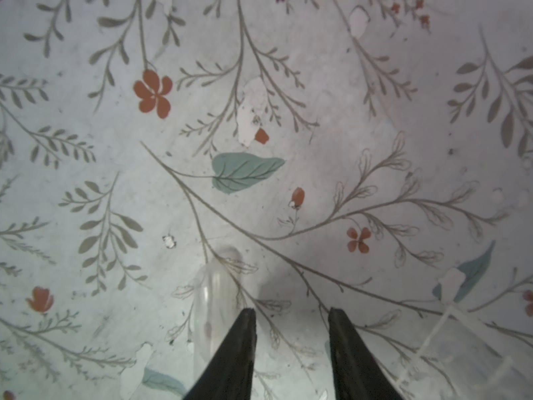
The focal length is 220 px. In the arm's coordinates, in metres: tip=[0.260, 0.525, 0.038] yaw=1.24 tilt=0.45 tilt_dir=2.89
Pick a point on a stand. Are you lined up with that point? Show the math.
Stand: pixel (460, 346)
Spot straight below the gripper: (291, 309)
Gap right in the picture ≈ 0.079 m
Gap up in the picture ≈ -0.017 m
Picture right, in the arm's axes = (cos(yaw), sin(yaw)) = (cos(1.24), sin(1.24)) = (0.325, 0.946)
Picture up, in the arm's axes = (-sin(yaw), cos(yaw)) = (-0.946, 0.325)
Move = gap right * picture right + gap up * picture up = 0.079 * (0.325, 0.946) + (-0.017) * (-0.946, 0.325) = (0.042, 0.069) m
Goal = tip + move = (0.260, 0.525) + (0.042, 0.069) = (0.302, 0.594) m
Distance to move = sqrt(0.042^2 + 0.069^2) = 0.081 m
Lined up (within 0.02 m)? 0.081 >= 0.02, so no
